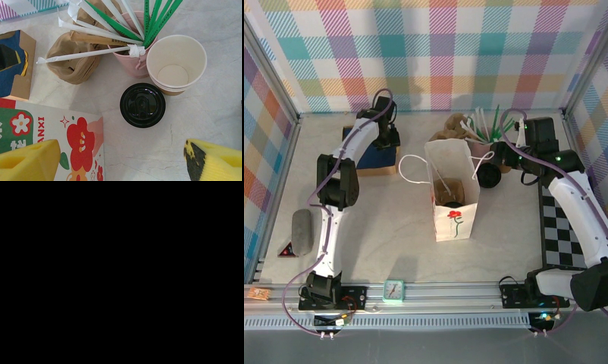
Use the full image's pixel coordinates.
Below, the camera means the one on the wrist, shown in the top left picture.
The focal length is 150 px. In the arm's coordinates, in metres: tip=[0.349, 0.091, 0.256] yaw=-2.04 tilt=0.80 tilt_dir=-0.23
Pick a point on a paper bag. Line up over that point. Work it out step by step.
Paper bag: pixel (76, 140)
Spot straight below the gripper: (149, 140)
Offset right in the picture ~ -0.106 m
Offset up in the picture ~ 0.003 m
Picture right, in the arm's axes = (cos(yaw), sin(yaw)) = (cos(-2.04), sin(-2.04)) = (-0.452, -0.892)
Picture up, in the arm's axes = (-sin(yaw), cos(yaw)) = (0.892, -0.452)
Move = offset right * picture right + offset up * picture up = -0.106 * (-0.452, -0.892) + 0.003 * (0.892, -0.452) = (0.051, 0.093) m
Goal = tip + move = (0.349, 0.091) + (0.051, 0.093) = (0.400, 0.184) m
Length of the move = sqrt(0.051**2 + 0.093**2) = 0.106 m
Already lined up (within 0.02 m)? 0.106 >= 0.02, so no
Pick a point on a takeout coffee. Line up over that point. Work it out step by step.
Takeout coffee: pixel (143, 105)
Spot straight below the gripper: (149, 140)
Offset right in the picture ~ -0.005 m
Offset up in the picture ~ 0.072 m
Picture right, in the arm's axes = (cos(yaw), sin(yaw)) = (cos(-2.04), sin(-2.04)) = (-0.452, -0.892)
Picture up, in the arm's axes = (-sin(yaw), cos(yaw)) = (0.892, -0.452)
Move = offset right * picture right + offset up * picture up = -0.005 * (-0.452, -0.892) + 0.072 * (0.892, -0.452) = (0.066, -0.028) m
Goal = tip + move = (0.349, 0.091) + (0.066, -0.028) = (0.415, 0.063) m
Length of the move = sqrt(0.066**2 + (-0.028)**2) = 0.072 m
Already lined up (within 0.02 m)? 0.072 >= 0.02, so no
